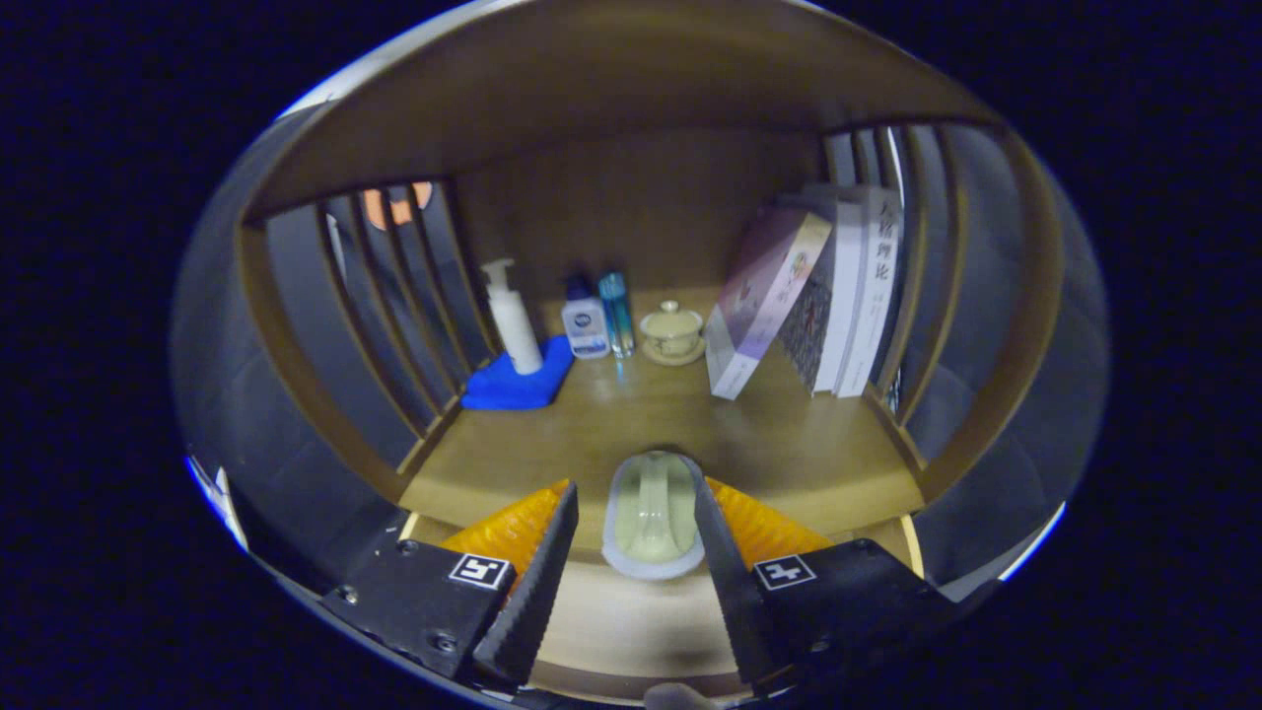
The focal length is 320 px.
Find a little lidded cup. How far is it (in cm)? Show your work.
Pixel: (672, 330)
Edge pixels: (641, 335), (700, 332)
Apparent size = sqrt((700 - 641)^2 + (335 - 332)^2) = 59 px
Actual size: about 7.5 cm
Distance from the camera = focal length * actual size / apparent size = 320 * 7.5 / 59 = 40.7 cm
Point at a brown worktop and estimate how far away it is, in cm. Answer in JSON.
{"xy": [651, 413], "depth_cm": 35.0}
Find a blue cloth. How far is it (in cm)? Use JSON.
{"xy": [518, 387], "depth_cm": 38.6}
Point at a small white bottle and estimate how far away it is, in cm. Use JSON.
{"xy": [585, 326], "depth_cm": 43.8}
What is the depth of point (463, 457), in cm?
30.4
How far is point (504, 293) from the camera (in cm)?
37.5
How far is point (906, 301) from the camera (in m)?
0.212
